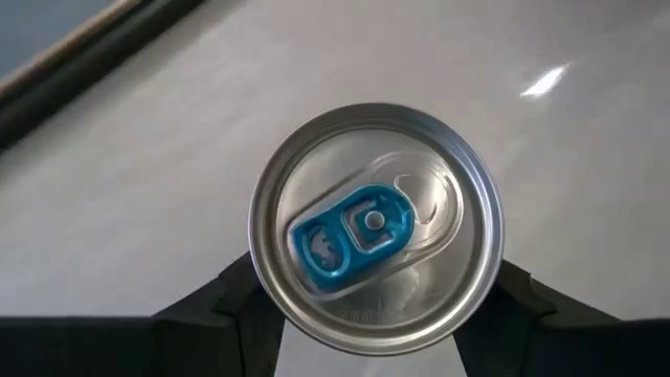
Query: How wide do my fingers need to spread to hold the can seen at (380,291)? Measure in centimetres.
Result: 6 cm
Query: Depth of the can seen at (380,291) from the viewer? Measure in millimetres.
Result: 75 mm
